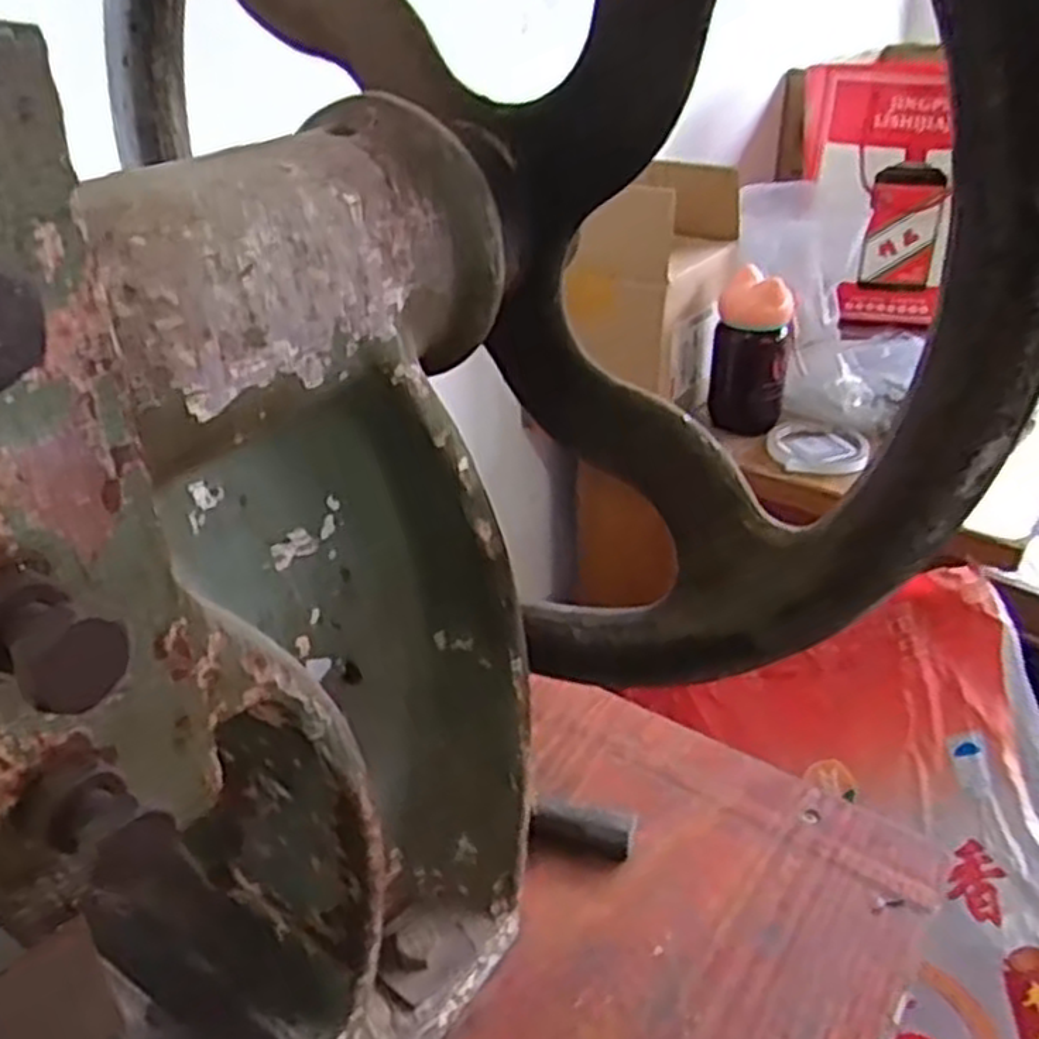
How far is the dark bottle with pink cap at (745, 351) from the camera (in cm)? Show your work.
Opposite edges: (760, 271), (739, 436)
Physical size ≈ 15.8 cm
Apparent size = √((760 - 739)² + (436 - 271)²) = 166 px
Focal length ≈ 960 px
Depth = focal length × physical size / apparent size = 960 × 15.8 / 166 = 91.4 cm
